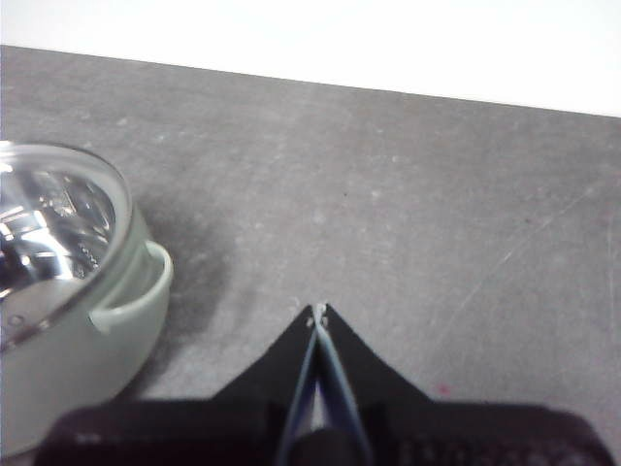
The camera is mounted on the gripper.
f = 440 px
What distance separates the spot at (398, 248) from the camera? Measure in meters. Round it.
0.50 m

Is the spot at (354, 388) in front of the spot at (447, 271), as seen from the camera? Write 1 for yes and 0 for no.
1

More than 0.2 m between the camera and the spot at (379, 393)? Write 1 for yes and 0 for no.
0

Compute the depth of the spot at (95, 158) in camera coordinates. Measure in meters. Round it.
0.38 m

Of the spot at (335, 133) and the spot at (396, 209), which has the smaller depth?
the spot at (396, 209)

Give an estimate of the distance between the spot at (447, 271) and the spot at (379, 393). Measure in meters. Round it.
0.42 m

